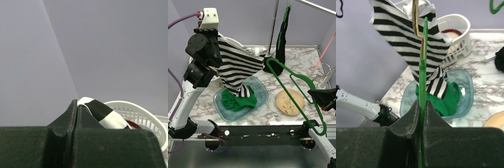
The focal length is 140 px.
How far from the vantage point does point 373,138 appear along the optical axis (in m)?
0.033

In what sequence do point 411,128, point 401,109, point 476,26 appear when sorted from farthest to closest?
point 476,26, point 401,109, point 411,128

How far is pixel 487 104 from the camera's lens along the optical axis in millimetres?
561

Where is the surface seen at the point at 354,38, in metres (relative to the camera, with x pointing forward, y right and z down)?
(0.786, -0.363, -0.252)

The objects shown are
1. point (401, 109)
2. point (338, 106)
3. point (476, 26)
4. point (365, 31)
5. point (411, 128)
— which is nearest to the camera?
point (411, 128)

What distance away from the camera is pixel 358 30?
0.788 meters

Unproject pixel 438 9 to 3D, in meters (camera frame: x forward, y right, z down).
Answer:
(0.974, 0.129, -0.530)

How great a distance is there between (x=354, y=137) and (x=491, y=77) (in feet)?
2.266

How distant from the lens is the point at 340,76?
30.95 inches

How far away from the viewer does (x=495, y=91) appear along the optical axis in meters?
0.578

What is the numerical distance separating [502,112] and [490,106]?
0.066 m

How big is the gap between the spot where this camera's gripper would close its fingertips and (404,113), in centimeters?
56.4

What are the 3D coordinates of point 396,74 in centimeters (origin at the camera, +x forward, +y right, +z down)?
(102.0, -17.4, -7.0)

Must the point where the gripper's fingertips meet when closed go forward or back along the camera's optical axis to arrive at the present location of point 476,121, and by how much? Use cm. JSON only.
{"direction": "forward", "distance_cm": 39.6}

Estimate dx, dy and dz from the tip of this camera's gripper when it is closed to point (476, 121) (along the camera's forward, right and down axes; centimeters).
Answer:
(39.6, 22.9, 13.1)

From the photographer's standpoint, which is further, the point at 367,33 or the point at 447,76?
the point at 367,33

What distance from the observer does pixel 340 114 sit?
2.772 ft

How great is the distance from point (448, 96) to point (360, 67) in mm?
564

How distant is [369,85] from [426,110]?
0.864 metres

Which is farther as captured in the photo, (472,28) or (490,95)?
(472,28)

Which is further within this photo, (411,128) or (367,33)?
(367,33)

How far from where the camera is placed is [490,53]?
715 millimetres

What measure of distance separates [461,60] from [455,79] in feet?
0.489

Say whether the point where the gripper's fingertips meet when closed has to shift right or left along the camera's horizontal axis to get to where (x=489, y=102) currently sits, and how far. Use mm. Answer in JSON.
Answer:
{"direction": "right", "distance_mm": 289}

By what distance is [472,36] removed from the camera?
868 millimetres

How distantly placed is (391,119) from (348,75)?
1.203 ft

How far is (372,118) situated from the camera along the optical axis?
63.3 centimetres
